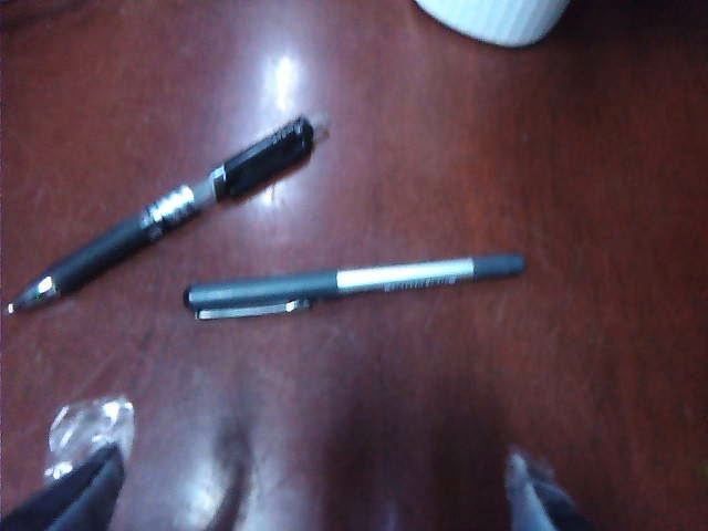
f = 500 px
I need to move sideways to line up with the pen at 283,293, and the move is 2 centimetres to the left.
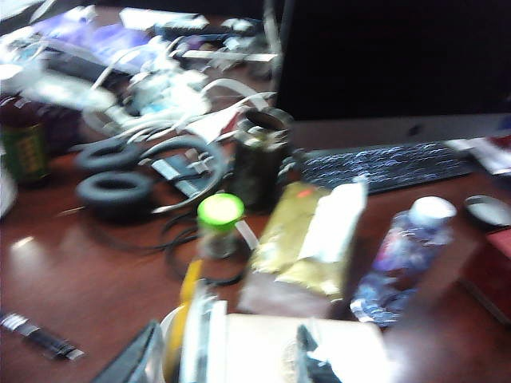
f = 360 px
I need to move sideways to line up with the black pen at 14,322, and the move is 25 centimetres to the left.
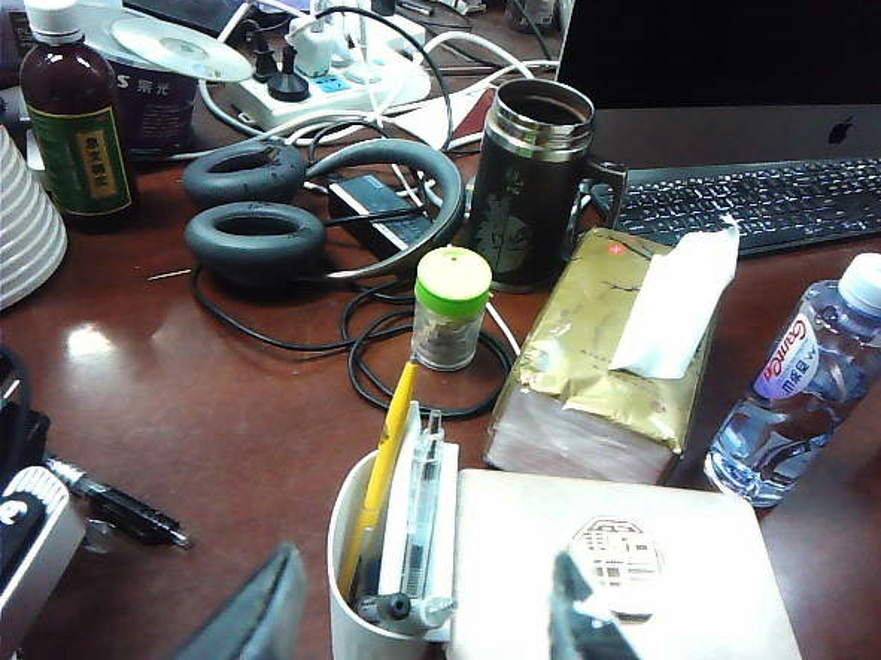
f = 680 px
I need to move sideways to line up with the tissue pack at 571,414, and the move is 5 centimetres to the right.
